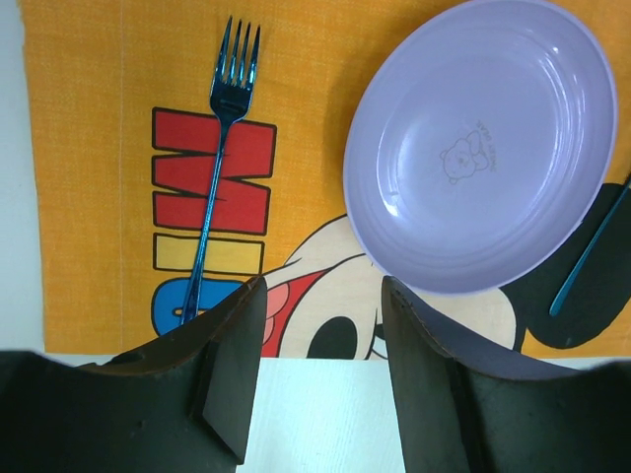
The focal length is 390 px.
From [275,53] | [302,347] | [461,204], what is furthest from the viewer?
[302,347]

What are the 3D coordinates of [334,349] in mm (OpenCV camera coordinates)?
(12, 93, 319)

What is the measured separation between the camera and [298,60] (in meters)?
0.23

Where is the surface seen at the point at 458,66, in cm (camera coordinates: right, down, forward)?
(8.9, -11.0, 24.5)

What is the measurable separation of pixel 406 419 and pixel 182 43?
0.22 metres

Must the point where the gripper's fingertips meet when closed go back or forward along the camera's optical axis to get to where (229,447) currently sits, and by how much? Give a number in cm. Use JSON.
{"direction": "back", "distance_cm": 5.6}

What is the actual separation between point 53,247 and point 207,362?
22.3cm

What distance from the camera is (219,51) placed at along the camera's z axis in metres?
0.22

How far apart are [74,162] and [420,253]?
24.0 cm

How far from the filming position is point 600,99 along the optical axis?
0.848 feet

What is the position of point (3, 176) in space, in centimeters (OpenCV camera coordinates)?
(-18.6, -3.5, 22.3)

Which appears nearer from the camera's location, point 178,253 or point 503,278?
point 178,253

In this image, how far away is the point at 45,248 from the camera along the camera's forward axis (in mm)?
243

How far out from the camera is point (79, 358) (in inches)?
10.86

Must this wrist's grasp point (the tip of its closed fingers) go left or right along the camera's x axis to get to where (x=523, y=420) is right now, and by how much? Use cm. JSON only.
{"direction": "right", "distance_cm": 2.5}

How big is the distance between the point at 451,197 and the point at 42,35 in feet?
0.88

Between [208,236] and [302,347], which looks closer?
[208,236]

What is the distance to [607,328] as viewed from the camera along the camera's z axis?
1.245 ft

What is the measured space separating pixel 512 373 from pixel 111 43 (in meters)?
0.24

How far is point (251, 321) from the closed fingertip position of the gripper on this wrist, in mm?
38

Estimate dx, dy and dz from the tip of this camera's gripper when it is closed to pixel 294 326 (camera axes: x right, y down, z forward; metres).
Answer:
(-0.022, 0.051, 0.154)

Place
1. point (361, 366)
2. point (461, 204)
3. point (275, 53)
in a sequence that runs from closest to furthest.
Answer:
point (275, 53), point (461, 204), point (361, 366)

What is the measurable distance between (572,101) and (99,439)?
322mm

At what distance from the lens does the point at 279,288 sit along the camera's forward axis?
0.29 metres

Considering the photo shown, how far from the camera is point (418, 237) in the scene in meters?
0.29

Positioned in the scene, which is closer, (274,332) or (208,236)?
(208,236)

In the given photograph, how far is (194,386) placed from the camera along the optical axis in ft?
0.23
